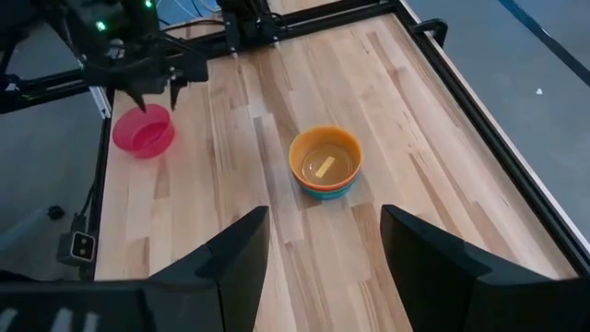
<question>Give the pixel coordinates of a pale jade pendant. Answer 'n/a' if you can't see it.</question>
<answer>n/a</answer>
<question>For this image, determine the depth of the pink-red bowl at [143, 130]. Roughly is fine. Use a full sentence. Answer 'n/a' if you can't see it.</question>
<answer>The depth of the pink-red bowl at [143, 130] is 66 cm.</answer>
